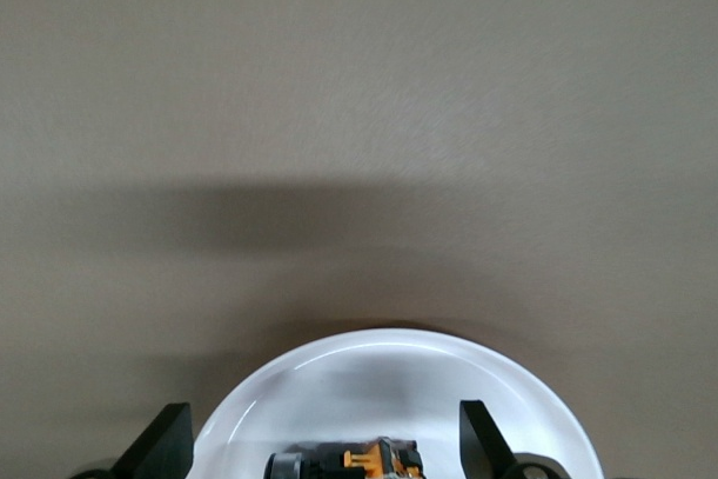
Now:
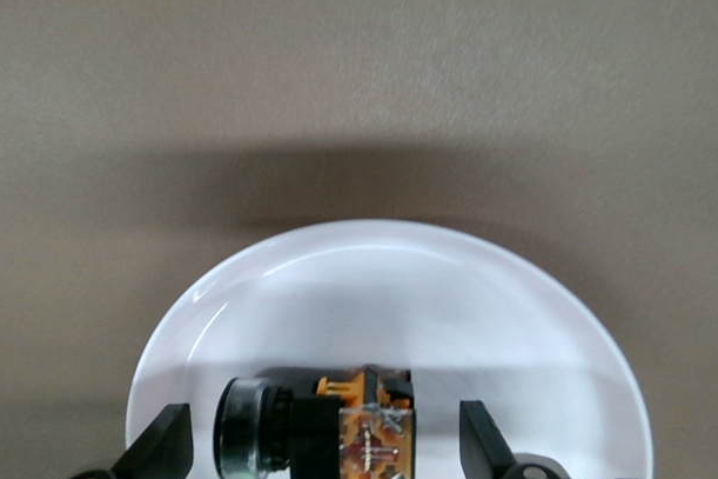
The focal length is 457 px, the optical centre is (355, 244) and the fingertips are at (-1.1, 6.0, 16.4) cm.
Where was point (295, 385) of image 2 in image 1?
[324, 458]
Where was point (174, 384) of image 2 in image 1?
[217, 461]
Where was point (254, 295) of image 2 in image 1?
[285, 385]
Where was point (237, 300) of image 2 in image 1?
[271, 390]
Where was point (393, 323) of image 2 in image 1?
[401, 403]
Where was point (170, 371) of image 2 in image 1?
[214, 450]
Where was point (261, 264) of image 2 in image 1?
[292, 360]
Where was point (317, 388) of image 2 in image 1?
[344, 461]
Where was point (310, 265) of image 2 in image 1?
[332, 359]
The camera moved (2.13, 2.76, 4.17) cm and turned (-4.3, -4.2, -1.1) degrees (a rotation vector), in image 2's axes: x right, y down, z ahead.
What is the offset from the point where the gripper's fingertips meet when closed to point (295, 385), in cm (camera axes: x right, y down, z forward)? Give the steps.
In image 1: (324, 458)
Lens distortion: small
With the camera's turn undone = (324, 458) rotated by (4.3, 4.2, 1.1) degrees = (354, 417)
Parallax in x = 354 - 295 = 59 px
Pixels from centre = 354 - 355 = -1 px
Depth = (focal length * move right - pixels from centre * move ahead) / parallax = (457 * 2.13 - (-1) * 4.17) / 59 = (973.41 - (-4.17)) / 59 = 977.58 / 59 = 16.6 cm
Right of the camera = (x - centre x) * depth / focal length = (295 - 355) * 16.6 / 457 = -2.2 cm
Down from the camera = (y - centre y) * depth / focal length = (385 - 244) * 16.6 / 457 = 5.1 cm
Offset = (right, down, depth) - fingertips = (-2.2, 5.1, 16.6) - (-1.1, 6.0, 16.4) = (-1.1, -0.9, 0.2) cm
Between the fingers? yes
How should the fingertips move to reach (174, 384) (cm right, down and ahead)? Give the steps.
In image 1: (217, 461)
Lens distortion: small
With the camera's turn undone = (217, 461) rotated by (4.3, 4.2, 1.1) degrees = (253, 415)
Parallax in x = 253 - 174 = 79 px
Pixels from centre = 253 - 355 = -102 px
Depth = (focal length * move right - pixels from centre * move ahead) / parallax = (457 * 2.13 - (-102) * 4.17) / 79 = (973.41 - (-425.34)) / 79 = 1398.75 / 79 = 17.7 cm
Right of the camera = (x - centre x) * depth / focal length = (174 - 355) * 17.7 / 457 = -7.0 cm
Down from the camera = (y - centre y) * depth / focal length = (384 - 244) * 17.7 / 457 = 5.4 cm
Offset = (right, down, depth) - fingertips = (-7.0, 5.4, 17.7) - (-1.1, 6.0, 16.4) = (-5.9, -0.6, 1.3) cm
Between the fingers? no
